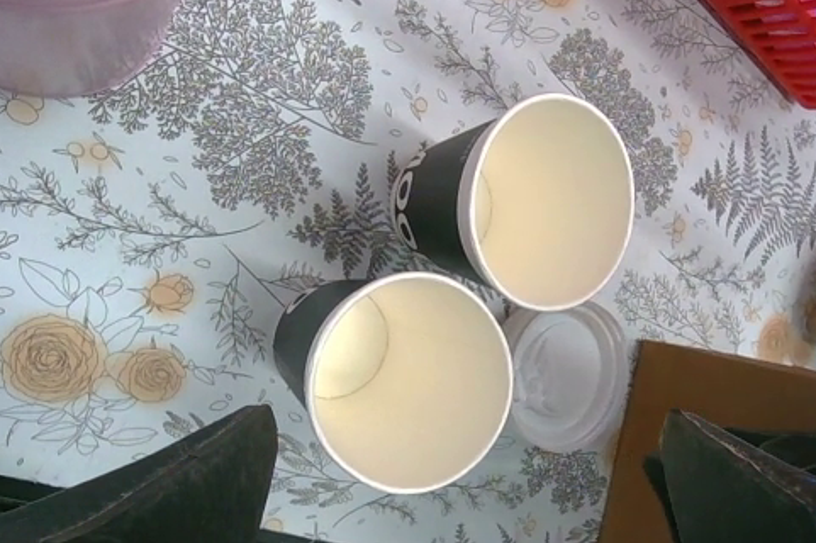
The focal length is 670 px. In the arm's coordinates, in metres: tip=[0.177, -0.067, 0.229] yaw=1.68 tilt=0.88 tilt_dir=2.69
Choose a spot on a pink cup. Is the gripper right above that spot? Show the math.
Pink cup: at (41, 34)
Spot straight below the gripper: (313, 353)
Error right in the image ≈ -0.074 m
Error up in the image ≈ 0.097 m
Image right, in the arm's axes = (cos(yaw), sin(yaw)) = (cos(1.68), sin(1.68)) = (-0.109, 0.994)
Image up, in the arm's axes = (-sin(yaw), cos(yaw)) = (-0.994, -0.109)
Move = error right × image right + error up × image up = -0.074 × (-0.109, 0.994) + 0.097 × (-0.994, -0.109) = (-0.088, -0.084) m
Target = tip + move = (0.177, -0.067) + (-0.088, -0.084) = (0.089, -0.151) m
Length of the move = √((-0.088)² + (-0.084)²) = 0.122 m
Lined up (within 0.02 m)? 0.122 ≥ 0.02, so no
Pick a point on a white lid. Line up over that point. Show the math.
White lid: at (569, 352)
Spot straight below the gripper: (313, 353)
Error right in the image ≈ 0.190 m
Error up in the image ≈ -0.031 m
Image right, in the arm's axes = (cos(yaw), sin(yaw)) = (cos(1.68), sin(1.68)) = (-0.109, 0.994)
Image up, in the arm's axes = (-sin(yaw), cos(yaw)) = (-0.994, -0.109)
Move = error right × image right + error up × image up = 0.190 × (-0.109, 0.994) + (-0.031) × (-0.994, -0.109) = (0.010, 0.192) m
Target = tip + move = (0.177, -0.067) + (0.010, 0.192) = (0.187, 0.125) m
Length of the move = √(0.010² + 0.192²) = 0.192 m
Lined up to begin with (within 0.02 m)? 0.192 ≥ 0.02, so no
